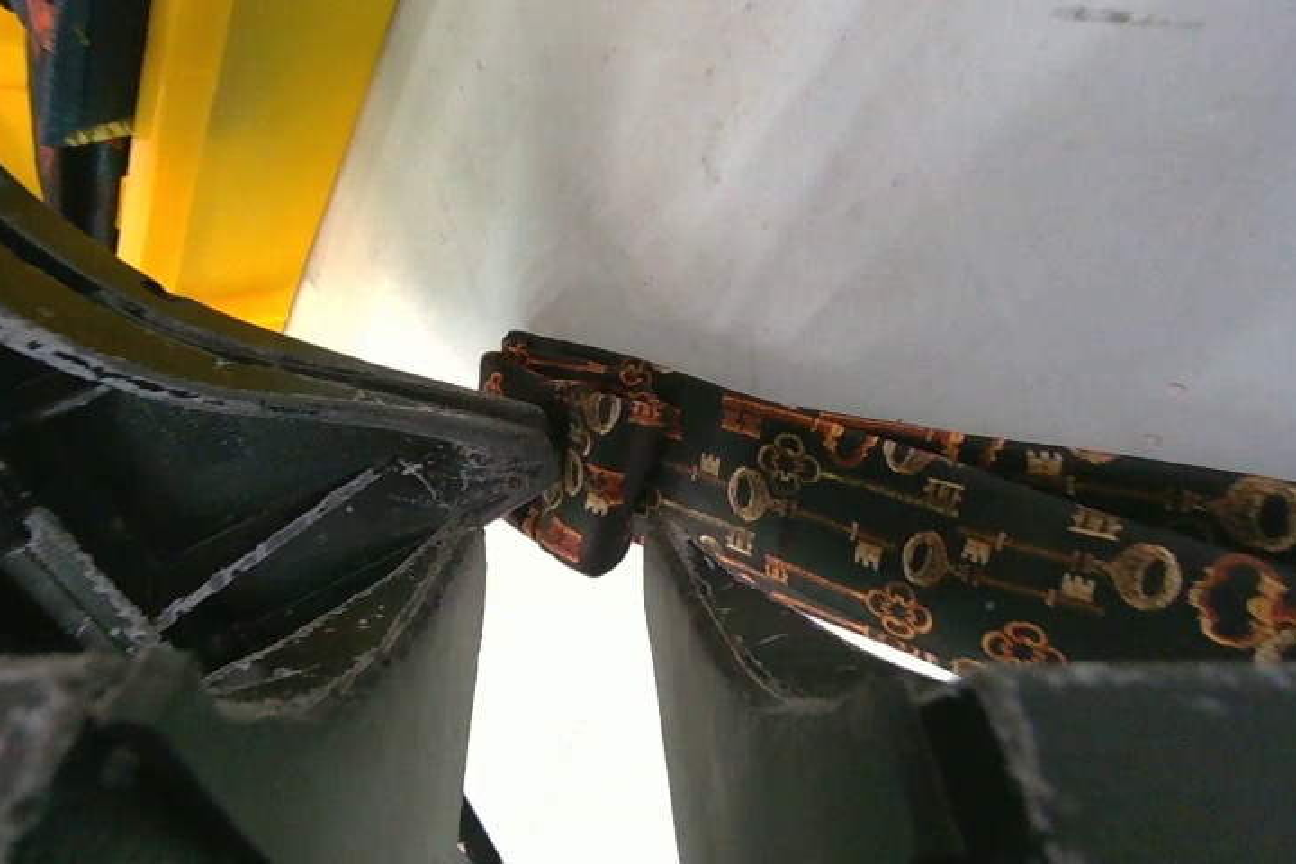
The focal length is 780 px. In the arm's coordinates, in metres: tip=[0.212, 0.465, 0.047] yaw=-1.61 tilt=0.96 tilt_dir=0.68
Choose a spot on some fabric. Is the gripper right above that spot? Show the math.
Fabric: at (989, 549)
Where the gripper would land: (608, 508)
Offset right in the picture ~ 0.068 m
Offset up in the picture ~ 0.006 m, ignoring height (the point only appears below the landing spot because of the viewpoint)
Picture right, in the arm's axes = (cos(yaw), sin(yaw)) = (cos(-1.61), sin(-1.61)) = (-0.039, -0.999)
Picture up, in the arm's axes = (-sin(yaw), cos(yaw)) = (0.999, -0.039)
Move = offset right * picture right + offset up * picture up = 0.068 * (-0.039, -0.999) + 0.006 * (0.999, -0.039) = (0.003, -0.068) m
New position = tip + move = (0.212, 0.465) + (0.003, -0.068) = (0.215, 0.397) m
Length of the move = sqrt(0.003**2 + (-0.068)**2) = 0.068 m
Lined up (within 0.02 m)? 0.068 >= 0.02, so no
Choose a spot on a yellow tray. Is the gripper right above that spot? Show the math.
Yellow tray: at (258, 63)
Where the gripper would land: (608, 508)
Offset right in the picture ~ -0.091 m
Offset up in the picture ~ 0.097 m
Picture right, in the arm's axes = (cos(yaw), sin(yaw)) = (cos(-1.61), sin(-1.61)) = (-0.039, -0.999)
Picture up, in the arm's axes = (-sin(yaw), cos(yaw)) = (0.999, -0.039)
Move = offset right * picture right + offset up * picture up = -0.091 * (-0.039, -0.999) + 0.097 * (0.999, -0.039) = (0.100, 0.087) m
New position = tip + move = (0.212, 0.465) + (0.100, 0.087) = (0.312, 0.552) m
Length of the move = sqrt(0.100**2 + 0.087**2) = 0.133 m
Lined up (within 0.02 m)? 0.133 >= 0.02, so no
